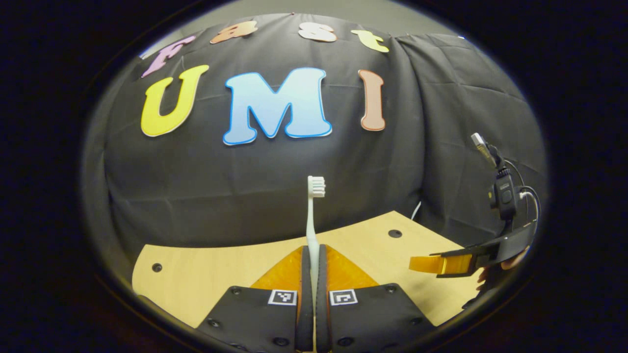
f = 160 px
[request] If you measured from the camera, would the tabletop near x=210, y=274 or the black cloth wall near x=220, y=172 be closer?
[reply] tabletop
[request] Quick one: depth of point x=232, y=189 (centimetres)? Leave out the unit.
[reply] 50.2
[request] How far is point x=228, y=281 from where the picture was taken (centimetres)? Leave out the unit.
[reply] 30.7
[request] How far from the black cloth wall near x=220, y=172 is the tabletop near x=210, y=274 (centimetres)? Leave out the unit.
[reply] 38.9
